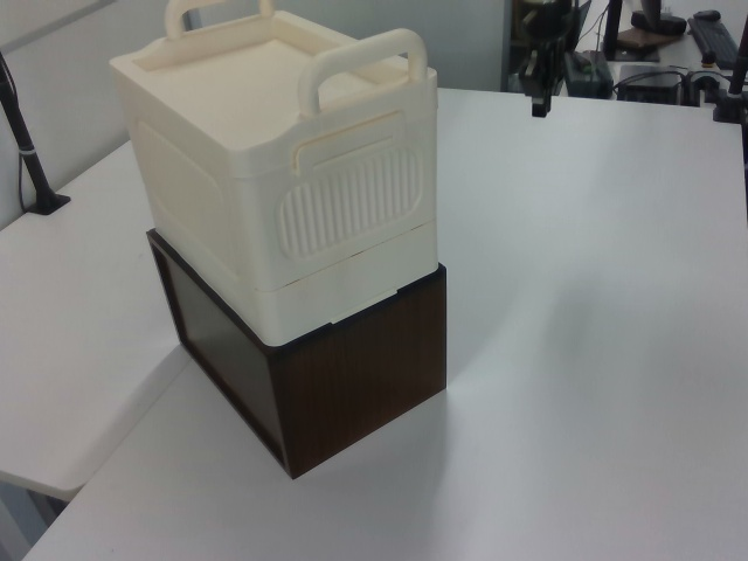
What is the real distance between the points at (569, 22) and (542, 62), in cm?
6.1
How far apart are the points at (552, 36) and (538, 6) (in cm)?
4.6
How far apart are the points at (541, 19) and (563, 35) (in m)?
0.043
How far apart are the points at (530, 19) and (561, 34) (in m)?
0.049
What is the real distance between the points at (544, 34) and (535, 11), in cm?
3.3
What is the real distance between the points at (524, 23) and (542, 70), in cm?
7.3
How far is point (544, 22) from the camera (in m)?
0.953
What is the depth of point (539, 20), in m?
0.954
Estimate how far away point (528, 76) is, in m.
0.983
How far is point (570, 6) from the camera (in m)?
0.956
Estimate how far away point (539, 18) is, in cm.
95.2
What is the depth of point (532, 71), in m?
0.982
